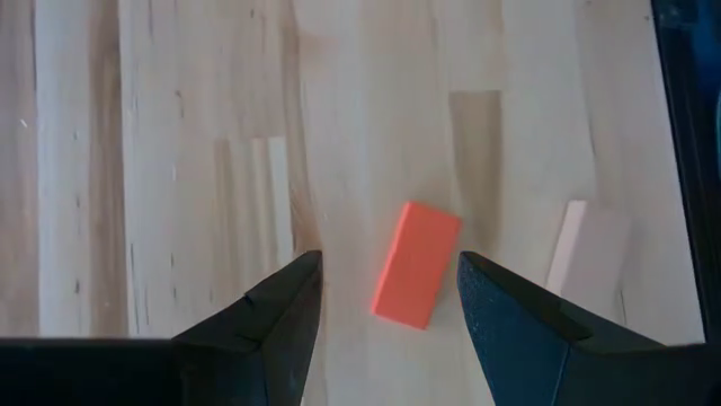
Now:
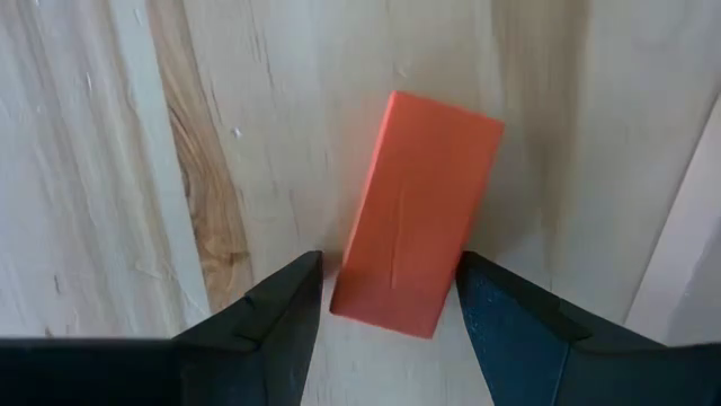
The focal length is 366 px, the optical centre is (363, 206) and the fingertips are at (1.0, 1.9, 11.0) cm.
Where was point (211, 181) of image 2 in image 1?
[308, 241]
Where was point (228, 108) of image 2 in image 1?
[321, 203]
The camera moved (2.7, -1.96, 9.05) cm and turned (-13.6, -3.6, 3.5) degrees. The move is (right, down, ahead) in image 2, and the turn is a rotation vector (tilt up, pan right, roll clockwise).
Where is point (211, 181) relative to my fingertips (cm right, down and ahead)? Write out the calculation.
In image 1: (308, 241)
Lens distortion: small
Corrected for the turn = (308, 241) rotated by (13.6, 3.6, -3.5) degrees = (331, 156)
Shift in x = 331 - 211 = 120 px
Pixels from centre = 331 - 363 = -32 px
Depth = (focal length * move right - pixels from centre * move ahead) / shift = (366 * 2.7 - (-32) * 9.05) / 120 = (988.2 - (-289.6)) / 120 = 1277.8 / 120 = 10.6 cm
Right of the camera = (x - centre x) * depth / focal length = (211 - 363) * 10.6 / 366 = -4.4 cm
Down from the camera = (y - centre y) * depth / focal length = (181 - 206) * 10.6 / 366 = -0.7 cm
Offset = (right, down, depth) - fingertips = (-4.4, -0.7, 10.6) - (1.0, 1.9, 11.0) = (-5.4, -2.6, -0.4) cm
Would closing now pinch that exact spot? no
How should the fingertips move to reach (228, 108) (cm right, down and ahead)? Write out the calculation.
In image 1: (321, 203)
Lens distortion: small
Corrected for the turn = (321, 203) rotated by (13.6, 3.6, -3.5) degrees = (341, 117)
Shift in x = 341 - 228 = 113 px
Pixels from centre = 341 - 363 = -22 px
Depth = (focal length * move right - pixels from centre * move ahead) / shift = (366 * 2.7 - (-22) * 9.05) / 113 = (988.2 - (-199.1)) / 113 = 1187.3 / 113 = 10.5 cm
Right of the camera = (x - centre x) * depth / focal length = (228 - 363) * 10.5 / 366 = -3.9 cm
Down from the camera = (y - centre y) * depth / focal length = (108 - 206) * 10.5 / 366 = -2.8 cm
Offset = (right, down, depth) - fingertips = (-3.9, -2.8, 10.5) - (1.0, 1.9, 11.0) = (-4.9, -4.7, -0.5) cm
Would closing now pinch that exact spot? no
